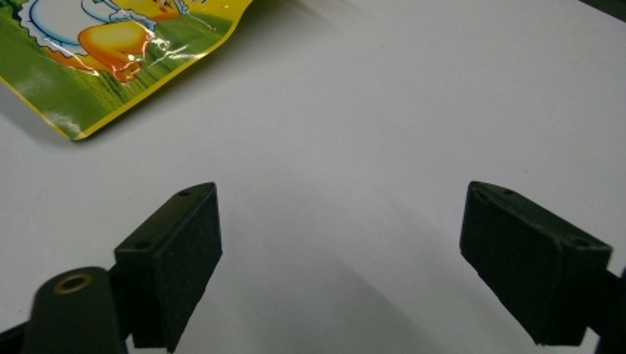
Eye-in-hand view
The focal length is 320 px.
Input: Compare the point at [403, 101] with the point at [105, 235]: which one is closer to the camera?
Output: The point at [105, 235]
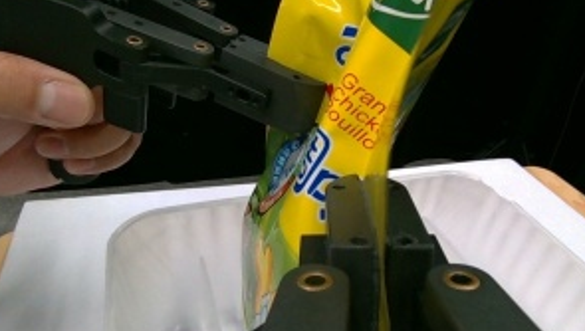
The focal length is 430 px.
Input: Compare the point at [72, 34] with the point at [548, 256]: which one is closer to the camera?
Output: The point at [72, 34]
